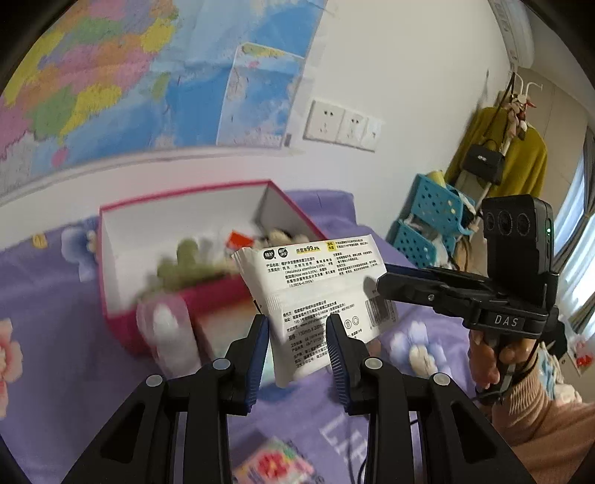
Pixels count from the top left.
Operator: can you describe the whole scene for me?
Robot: it's an indoor room with a colorful map on a white wall and a purple flowered cloth below it, where an open pink box holds a few soft-looking items. a black gripper reaches in from the bottom toward a white printed packet, and someone on the right holds another black gripper-like device. in the background there are blue-green baskets, a mustard-colored garment, a small black bag and curtains.
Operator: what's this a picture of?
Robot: a black gripper in front of a white packet with printed text, over a purple flowered cloth with an open pink box on it, while a hand holds another black device on the right.
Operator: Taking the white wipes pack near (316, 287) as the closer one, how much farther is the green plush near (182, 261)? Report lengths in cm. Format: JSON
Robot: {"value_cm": 8.5}
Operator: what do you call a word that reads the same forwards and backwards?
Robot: a palindrome
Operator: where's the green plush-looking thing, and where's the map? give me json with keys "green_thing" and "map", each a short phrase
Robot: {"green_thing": "in the open pink box", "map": "on the wall above the box"}
